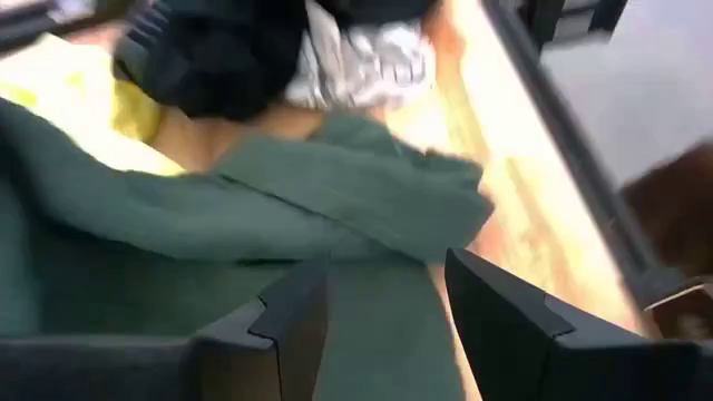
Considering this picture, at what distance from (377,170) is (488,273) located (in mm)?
99

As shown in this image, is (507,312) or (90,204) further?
(90,204)

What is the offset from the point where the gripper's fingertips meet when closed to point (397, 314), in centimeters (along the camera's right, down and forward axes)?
(0.8, 3.4, 6.4)

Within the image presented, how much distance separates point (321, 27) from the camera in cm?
22.9

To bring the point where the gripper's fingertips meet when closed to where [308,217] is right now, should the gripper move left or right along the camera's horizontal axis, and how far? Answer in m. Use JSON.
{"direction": "left", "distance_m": 0.034}

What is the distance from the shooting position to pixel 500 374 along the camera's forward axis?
0.076 metres

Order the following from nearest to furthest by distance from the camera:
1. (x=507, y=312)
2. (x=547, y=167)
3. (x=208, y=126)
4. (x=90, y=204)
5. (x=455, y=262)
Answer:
(x=507, y=312)
(x=455, y=262)
(x=90, y=204)
(x=547, y=167)
(x=208, y=126)

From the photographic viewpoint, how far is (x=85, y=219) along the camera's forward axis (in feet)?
0.505

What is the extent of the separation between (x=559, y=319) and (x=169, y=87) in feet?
0.888

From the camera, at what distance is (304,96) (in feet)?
0.861

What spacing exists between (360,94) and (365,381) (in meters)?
0.180

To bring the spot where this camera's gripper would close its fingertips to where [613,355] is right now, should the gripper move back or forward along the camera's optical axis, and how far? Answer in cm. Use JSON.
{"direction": "back", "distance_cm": 6.2}

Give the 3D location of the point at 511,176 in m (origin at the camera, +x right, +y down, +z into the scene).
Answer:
(0.090, -0.016, 0.213)

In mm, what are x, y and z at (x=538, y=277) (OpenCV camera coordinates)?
(91, 37, 181)

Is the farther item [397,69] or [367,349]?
[397,69]

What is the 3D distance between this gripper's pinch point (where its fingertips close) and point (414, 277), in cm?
7.8

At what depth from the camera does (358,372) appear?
160 mm

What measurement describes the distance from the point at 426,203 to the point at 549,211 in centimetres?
7.8

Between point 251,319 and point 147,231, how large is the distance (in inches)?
4.78

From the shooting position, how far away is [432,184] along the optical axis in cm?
17.3

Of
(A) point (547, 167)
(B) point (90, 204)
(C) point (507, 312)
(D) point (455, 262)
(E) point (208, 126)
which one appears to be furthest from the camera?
(E) point (208, 126)

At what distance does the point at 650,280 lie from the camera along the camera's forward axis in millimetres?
166

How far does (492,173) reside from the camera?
0.712ft

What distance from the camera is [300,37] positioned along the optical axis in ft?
0.807

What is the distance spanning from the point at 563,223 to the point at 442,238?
0.244 feet

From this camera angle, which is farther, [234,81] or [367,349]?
[234,81]

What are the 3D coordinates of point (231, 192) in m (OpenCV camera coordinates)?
(-0.063, -0.006, 0.178)
